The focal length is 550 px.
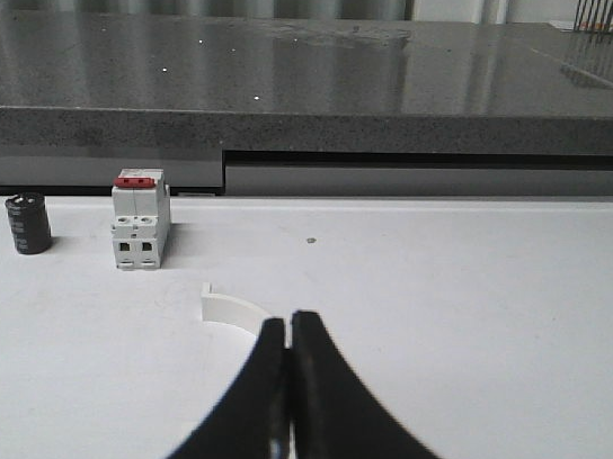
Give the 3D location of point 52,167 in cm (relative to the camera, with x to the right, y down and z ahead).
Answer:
(-26.0, -6.4, 55.9)

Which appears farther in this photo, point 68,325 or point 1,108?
point 1,108

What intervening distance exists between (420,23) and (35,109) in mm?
788

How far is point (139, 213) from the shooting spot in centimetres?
44.9

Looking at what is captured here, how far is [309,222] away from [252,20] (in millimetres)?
625

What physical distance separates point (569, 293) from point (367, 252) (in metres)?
0.164

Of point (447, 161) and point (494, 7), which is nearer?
point (447, 161)

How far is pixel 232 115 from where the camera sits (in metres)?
0.529

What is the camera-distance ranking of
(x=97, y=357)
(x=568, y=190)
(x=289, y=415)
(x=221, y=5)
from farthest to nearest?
(x=221, y=5) → (x=568, y=190) → (x=97, y=357) → (x=289, y=415)

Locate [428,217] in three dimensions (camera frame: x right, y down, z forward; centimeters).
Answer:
(12.3, -1.2, 56.4)

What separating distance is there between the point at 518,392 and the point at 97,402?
260mm

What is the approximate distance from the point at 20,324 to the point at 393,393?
0.262 metres

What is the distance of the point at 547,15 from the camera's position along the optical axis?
3.794 feet

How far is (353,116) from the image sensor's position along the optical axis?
0.537m

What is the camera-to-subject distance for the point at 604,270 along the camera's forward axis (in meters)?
0.493

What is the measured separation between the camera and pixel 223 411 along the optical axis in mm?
79

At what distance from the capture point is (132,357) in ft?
1.218

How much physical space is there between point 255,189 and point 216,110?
10.1 centimetres

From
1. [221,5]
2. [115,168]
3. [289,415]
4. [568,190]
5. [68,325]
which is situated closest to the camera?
[289,415]

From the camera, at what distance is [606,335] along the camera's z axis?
0.416 m

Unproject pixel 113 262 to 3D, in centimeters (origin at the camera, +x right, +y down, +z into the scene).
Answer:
(-16.4, 2.8, 46.8)

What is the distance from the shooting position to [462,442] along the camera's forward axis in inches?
12.81

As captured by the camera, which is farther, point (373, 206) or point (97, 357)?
point (373, 206)
